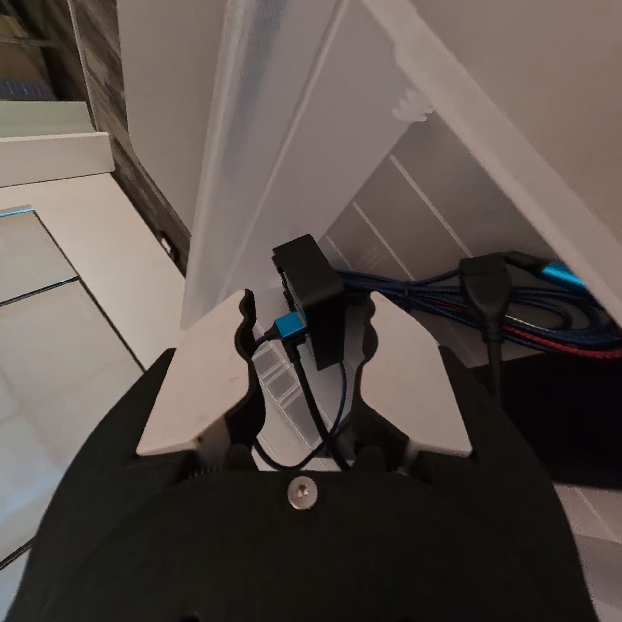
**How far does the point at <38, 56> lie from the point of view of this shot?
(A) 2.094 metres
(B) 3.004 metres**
(A) 2.094 metres

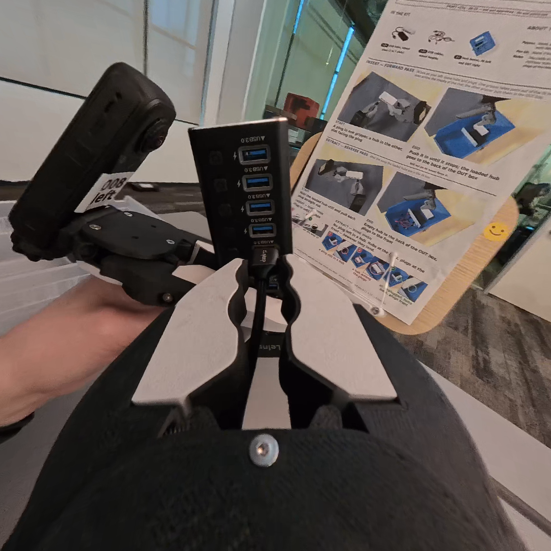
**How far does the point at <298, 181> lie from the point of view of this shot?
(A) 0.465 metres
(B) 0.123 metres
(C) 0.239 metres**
(A) 0.465 metres

